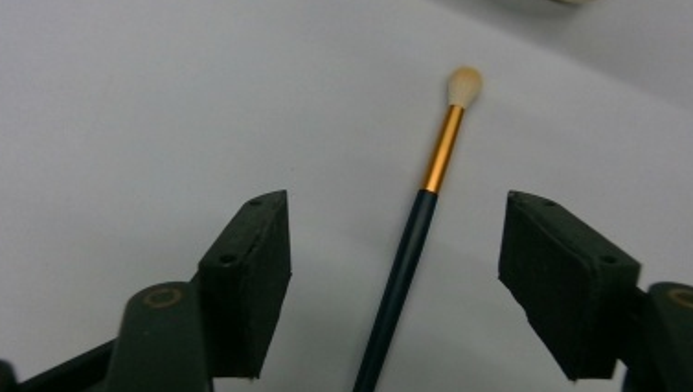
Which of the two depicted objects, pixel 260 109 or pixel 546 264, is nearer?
pixel 546 264

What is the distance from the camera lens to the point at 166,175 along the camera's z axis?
140mm

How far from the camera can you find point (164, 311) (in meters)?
0.065

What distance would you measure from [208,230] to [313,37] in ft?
0.269

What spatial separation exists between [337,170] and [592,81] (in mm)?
112

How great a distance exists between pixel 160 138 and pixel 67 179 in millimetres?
33

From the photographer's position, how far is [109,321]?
13.0cm

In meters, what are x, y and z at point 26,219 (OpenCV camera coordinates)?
(-0.105, 0.008, 0.134)

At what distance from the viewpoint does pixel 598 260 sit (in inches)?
2.45

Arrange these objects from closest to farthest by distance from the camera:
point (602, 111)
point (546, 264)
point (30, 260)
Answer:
1. point (546, 264)
2. point (30, 260)
3. point (602, 111)

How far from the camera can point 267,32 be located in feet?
0.503

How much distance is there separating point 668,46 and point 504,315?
13.7cm

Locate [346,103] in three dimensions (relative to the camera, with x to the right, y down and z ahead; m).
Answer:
(0.000, -0.034, 0.150)

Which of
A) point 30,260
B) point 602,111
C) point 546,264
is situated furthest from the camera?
point 602,111

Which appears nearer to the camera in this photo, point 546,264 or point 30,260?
point 546,264

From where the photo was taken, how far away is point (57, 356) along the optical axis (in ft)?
0.417

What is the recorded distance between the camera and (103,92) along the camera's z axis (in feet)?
0.474

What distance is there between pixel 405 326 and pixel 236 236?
0.078 m

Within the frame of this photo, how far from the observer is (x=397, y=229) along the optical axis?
0.142 meters

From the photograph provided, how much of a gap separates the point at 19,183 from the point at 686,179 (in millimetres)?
245

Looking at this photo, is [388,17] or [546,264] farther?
[388,17]

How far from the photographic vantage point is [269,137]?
145 mm

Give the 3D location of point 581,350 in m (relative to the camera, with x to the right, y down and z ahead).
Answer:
(0.040, 0.026, 0.066)
